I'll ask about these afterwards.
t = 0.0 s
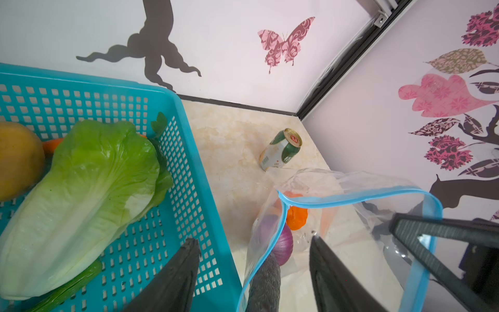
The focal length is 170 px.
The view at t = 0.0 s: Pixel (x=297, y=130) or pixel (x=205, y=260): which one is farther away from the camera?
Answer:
pixel (x=297, y=130)
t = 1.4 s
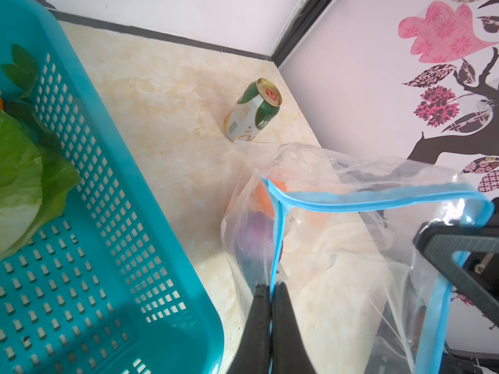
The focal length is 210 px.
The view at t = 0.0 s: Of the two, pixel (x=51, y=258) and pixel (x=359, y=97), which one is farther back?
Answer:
pixel (x=359, y=97)
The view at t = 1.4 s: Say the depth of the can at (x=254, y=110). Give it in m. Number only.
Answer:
0.342
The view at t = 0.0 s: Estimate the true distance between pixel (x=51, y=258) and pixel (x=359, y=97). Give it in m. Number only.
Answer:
0.789
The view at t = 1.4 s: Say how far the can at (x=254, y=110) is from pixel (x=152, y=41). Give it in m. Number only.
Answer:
0.240
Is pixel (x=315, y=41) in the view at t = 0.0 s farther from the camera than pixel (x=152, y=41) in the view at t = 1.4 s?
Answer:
Yes.
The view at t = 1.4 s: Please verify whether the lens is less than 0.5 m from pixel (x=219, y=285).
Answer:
Yes.
